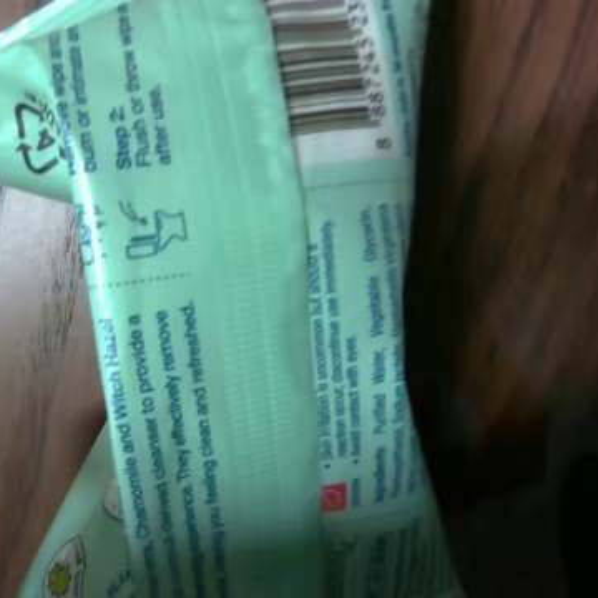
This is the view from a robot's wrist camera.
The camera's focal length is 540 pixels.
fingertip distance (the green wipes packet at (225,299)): 0.046 m
